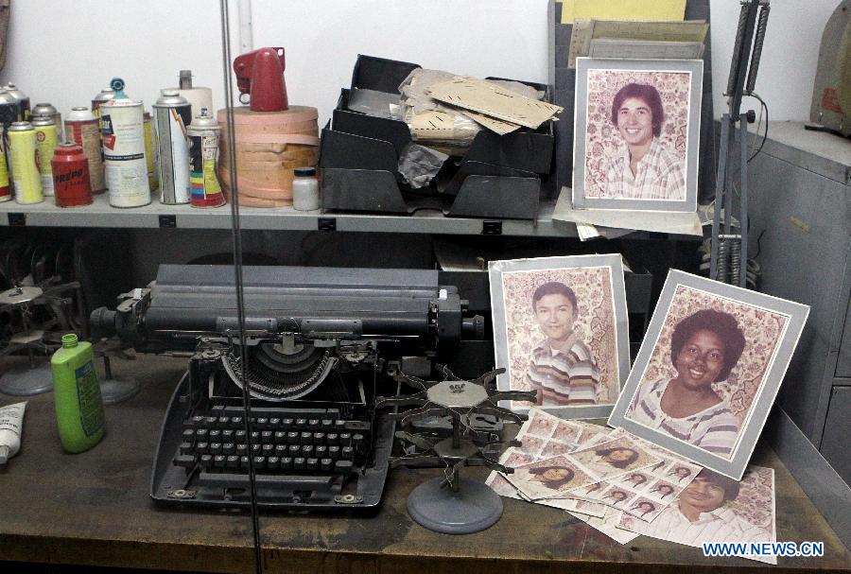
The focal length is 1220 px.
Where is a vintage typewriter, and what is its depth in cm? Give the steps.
Location: (284, 375)
Edges: (170, 407), (482, 327)
Size in pixels = sqrt((482 - 170)^2 + (407 - 327)^2) = 322 px
Physical size: about 45.9 cm
Distance from the camera = focal length * physical size / size in pixels = 1220 * 45.9 / 322 = 173.9 cm
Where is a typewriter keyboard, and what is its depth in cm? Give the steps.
Location: (271, 444)
Edges: (179, 446), (370, 443)
Size in pixels = sqrt((370 - 179)^2 + (446 - 443)^2) = 191 px
Physical size: about 26.7 cm
Distance from the camera = focal length * physical size / size in pixels = 1220 * 26.7 / 191 = 170.5 cm
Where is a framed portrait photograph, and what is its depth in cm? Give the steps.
Location: (709, 371)
Edges: (669, 480), (749, 291)
Size in pixels = sqrt((749 - 669)^2 + (480 - 291)^2) = 205 px
Physical size: about 30.7 cm
Distance from the camera = focal length * physical size / size in pixels = 1220 * 30.7 / 205 = 182.7 cm
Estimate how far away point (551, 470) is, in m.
1.738
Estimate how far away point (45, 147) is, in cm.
184.5
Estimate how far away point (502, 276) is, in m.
1.936
